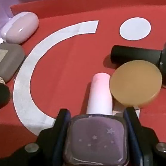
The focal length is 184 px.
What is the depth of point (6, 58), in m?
0.182
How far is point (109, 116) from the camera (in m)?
0.106
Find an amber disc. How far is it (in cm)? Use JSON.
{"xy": [136, 84], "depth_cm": 12.5}
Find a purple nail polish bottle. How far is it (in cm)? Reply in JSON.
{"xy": [97, 139], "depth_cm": 9.3}
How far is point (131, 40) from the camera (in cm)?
17.5
